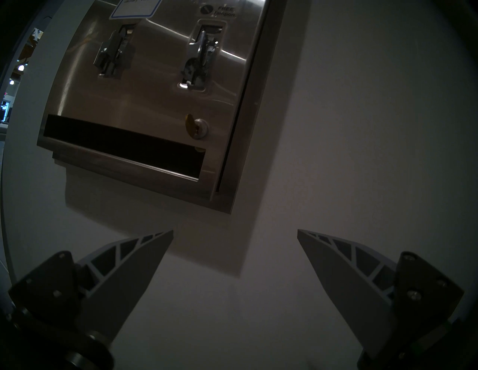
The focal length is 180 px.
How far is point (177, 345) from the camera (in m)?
0.269
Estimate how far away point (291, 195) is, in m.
0.250
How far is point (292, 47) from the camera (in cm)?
24.1
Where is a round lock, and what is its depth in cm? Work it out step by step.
Position in the image: (199, 128)
Edge pixels: (191, 137), (199, 118)
Span in pixels = √((199 − 191)² + (137 − 118)²) = 21 px
Actual span ≈ 2.3 cm
Distance from the camera = focal length × actual span / span in pixels = 180 × 2.3 / 21 = 19.7 cm
